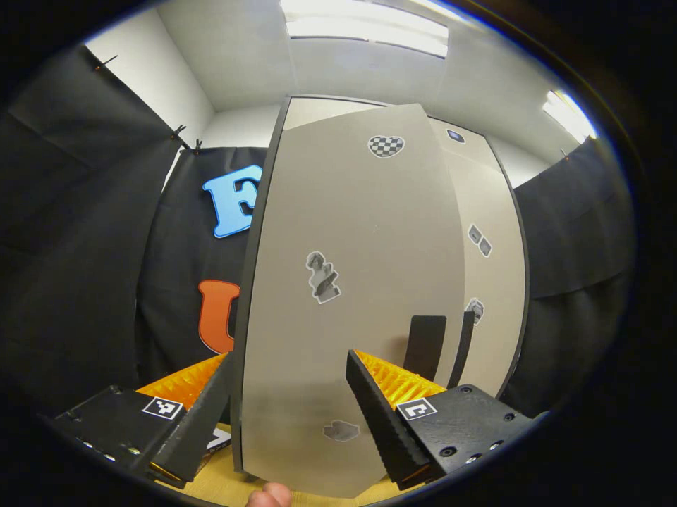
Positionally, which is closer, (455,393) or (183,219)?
(455,393)

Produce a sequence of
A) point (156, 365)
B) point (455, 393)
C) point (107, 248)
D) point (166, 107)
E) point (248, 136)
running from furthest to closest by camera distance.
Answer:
point (248, 136) → point (166, 107) → point (156, 365) → point (107, 248) → point (455, 393)

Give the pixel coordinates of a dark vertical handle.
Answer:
(425, 345)

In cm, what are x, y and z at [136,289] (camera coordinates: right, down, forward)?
(-58.1, 11.8, 45.2)

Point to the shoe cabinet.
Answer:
(496, 233)

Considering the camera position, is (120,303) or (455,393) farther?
(120,303)

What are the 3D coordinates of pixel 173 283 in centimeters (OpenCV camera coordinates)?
(-45.4, 9.5, 50.1)

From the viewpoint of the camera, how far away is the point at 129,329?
0.404 metres

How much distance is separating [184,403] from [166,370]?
659 mm

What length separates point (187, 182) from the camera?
1.939 ft

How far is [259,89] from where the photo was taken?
115.3cm

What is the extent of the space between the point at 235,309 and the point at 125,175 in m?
0.564

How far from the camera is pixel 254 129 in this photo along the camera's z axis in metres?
1.259

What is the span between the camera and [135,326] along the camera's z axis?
43.2 centimetres

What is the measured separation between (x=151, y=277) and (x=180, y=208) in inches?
10.18

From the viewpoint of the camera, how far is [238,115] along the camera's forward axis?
1279 mm

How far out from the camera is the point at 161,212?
53.3 centimetres

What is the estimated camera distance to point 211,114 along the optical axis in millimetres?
1217

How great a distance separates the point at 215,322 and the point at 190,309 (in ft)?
0.273
